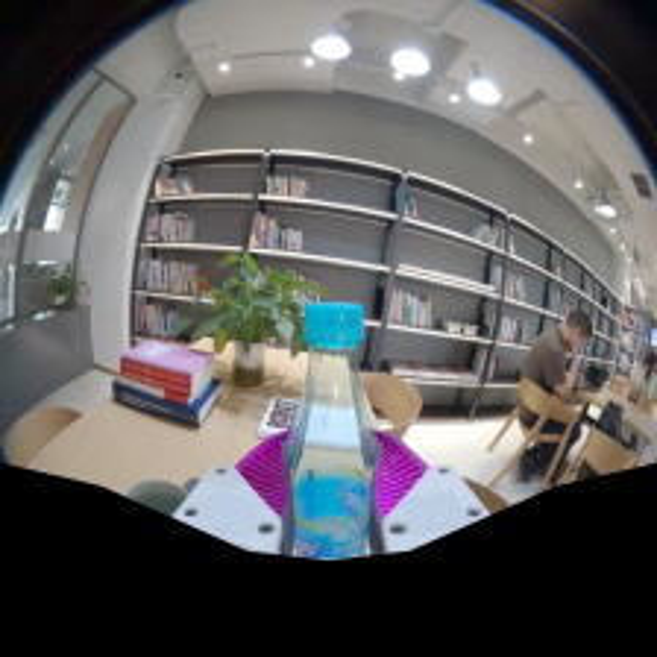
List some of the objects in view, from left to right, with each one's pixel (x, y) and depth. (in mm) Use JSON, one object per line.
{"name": "dark blue book", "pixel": [192, 415], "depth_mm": 438}
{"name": "green potted plant", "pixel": [253, 306], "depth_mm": 568}
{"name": "wooden chair", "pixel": [394, 397], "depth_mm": 970}
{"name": "wooden chair", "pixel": [491, 503], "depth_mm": 331}
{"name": "black metal bookshelf", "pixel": [532, 277], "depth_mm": 2196}

